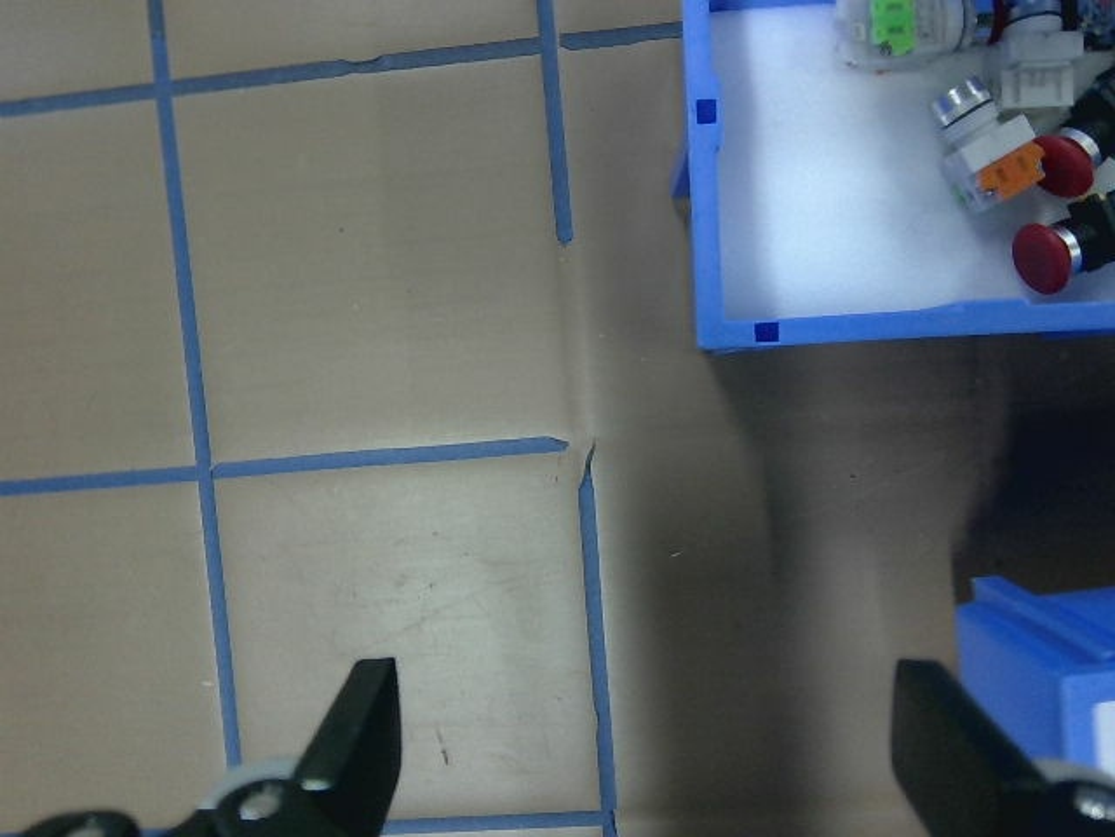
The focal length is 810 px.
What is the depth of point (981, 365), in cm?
47.6
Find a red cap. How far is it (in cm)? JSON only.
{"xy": [1042, 262], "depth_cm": 42.1}
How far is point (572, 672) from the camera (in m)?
0.503
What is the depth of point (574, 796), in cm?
50.7
